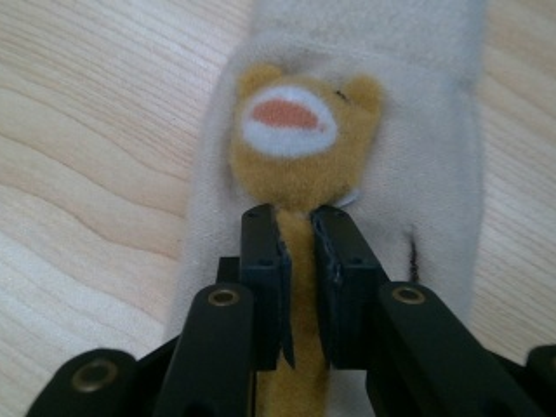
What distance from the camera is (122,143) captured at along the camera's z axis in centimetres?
12.6

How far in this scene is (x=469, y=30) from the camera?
0.403ft

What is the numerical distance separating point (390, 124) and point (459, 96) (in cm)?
2.4

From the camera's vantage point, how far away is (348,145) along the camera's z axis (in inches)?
4.11

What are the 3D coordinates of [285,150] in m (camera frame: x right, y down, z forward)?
(0.002, -0.015, 0.100)

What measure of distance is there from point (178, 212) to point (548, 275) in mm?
123

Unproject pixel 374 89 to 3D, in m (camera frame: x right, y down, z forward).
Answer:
(0.028, -0.035, 0.112)

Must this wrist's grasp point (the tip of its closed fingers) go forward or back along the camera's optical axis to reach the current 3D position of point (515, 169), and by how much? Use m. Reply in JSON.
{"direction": "forward", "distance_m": 0.020}

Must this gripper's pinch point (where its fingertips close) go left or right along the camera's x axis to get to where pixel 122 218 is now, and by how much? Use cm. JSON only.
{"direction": "left", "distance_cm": 5.5}

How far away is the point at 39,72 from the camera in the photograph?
5.09 inches

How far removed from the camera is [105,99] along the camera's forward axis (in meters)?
0.129

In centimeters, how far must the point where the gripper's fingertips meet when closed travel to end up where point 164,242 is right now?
4.2

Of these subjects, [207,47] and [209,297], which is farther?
[207,47]

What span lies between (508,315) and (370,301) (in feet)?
0.255

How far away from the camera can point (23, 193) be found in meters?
0.122

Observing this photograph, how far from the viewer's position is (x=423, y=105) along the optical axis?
11.1 cm

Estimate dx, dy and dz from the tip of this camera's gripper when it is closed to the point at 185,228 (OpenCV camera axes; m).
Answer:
(-0.033, 0.000, 0.006)

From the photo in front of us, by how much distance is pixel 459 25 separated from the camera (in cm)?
11.8

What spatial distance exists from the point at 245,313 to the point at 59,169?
96mm

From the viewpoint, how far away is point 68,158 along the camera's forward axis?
0.125m

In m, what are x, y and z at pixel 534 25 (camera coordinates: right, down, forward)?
(0.094, -0.067, 0.142)

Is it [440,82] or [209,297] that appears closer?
[209,297]

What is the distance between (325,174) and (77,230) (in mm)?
83

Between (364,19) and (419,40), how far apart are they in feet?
0.059
